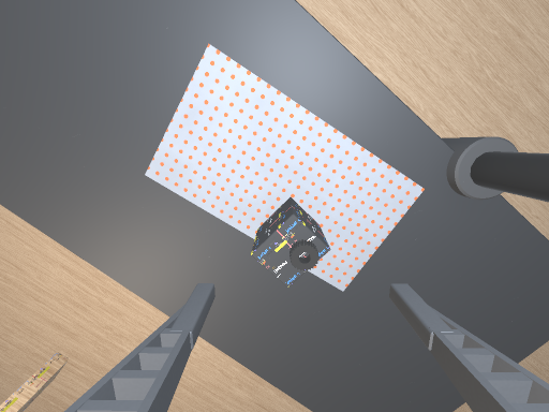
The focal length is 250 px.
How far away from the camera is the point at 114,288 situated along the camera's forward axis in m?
1.23

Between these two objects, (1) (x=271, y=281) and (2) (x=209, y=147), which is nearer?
(2) (x=209, y=147)

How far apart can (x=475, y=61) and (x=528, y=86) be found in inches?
9.17

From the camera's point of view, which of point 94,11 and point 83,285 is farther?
point 83,285

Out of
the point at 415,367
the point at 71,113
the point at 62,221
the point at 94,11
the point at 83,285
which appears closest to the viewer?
the point at 94,11

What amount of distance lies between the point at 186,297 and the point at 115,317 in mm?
1131

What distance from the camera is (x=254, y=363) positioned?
1.546ft

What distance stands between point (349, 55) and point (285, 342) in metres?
0.48

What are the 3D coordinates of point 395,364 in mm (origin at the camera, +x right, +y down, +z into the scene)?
(226, 296, 463)

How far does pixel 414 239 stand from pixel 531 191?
6.27 inches

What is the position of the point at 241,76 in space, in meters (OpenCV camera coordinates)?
(-0.046, -0.182, 0.348)

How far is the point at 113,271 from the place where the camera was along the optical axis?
43.1 cm

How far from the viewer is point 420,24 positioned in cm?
91.5

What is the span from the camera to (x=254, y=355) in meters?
0.47

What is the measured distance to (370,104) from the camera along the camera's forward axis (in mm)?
354

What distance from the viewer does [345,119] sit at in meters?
0.36

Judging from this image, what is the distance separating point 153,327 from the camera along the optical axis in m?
1.28
